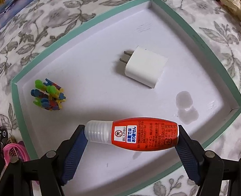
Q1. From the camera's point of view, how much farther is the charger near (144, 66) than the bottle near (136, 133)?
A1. Around 2.2 in deeper.

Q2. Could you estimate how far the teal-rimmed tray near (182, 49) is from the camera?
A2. Estimated at 7.2 in.

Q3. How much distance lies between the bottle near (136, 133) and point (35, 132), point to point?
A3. Straight line: 7.1 in.

